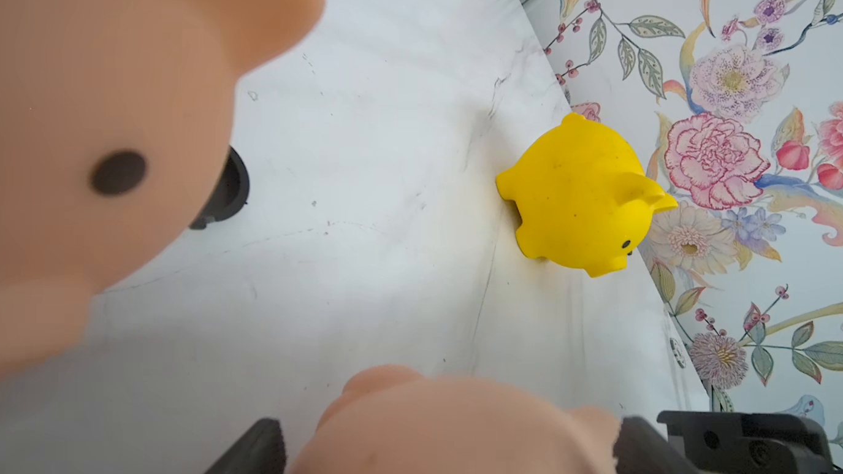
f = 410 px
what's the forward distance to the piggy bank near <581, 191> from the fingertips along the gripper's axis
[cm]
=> 20.8 cm
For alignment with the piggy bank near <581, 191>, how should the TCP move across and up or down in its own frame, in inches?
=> 3.7 in to the right / 1.3 in down
